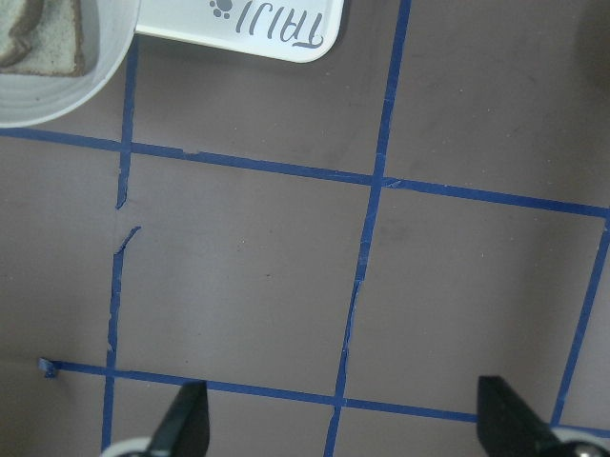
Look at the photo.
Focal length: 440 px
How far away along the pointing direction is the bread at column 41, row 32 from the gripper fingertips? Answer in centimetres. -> Approximately 20.6cm.
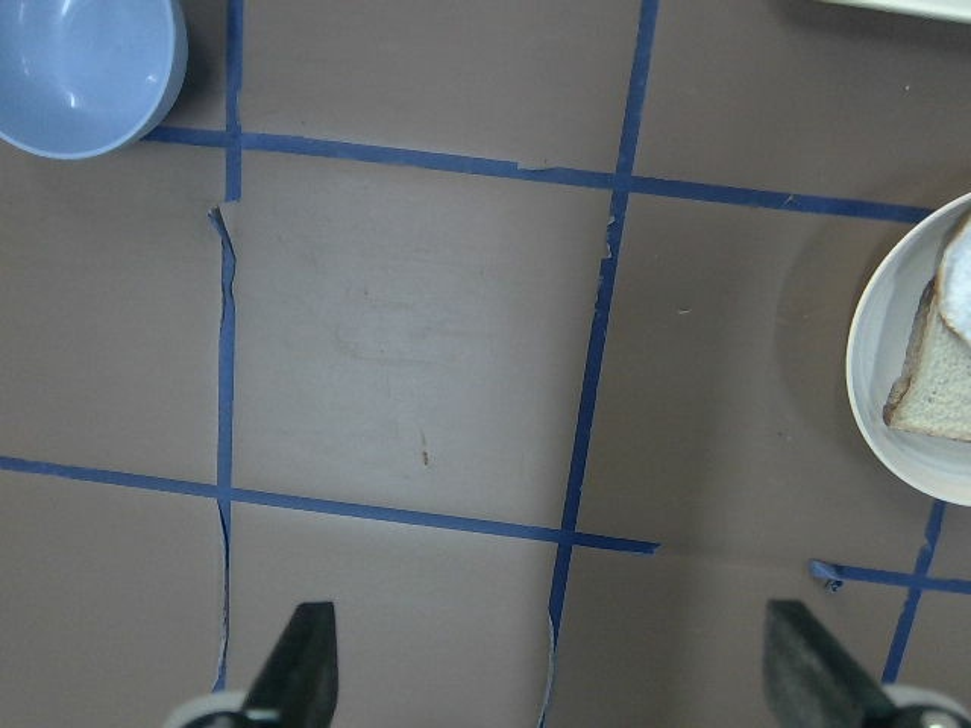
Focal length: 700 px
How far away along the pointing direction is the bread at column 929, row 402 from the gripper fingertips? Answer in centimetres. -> Approximately 27.0cm.
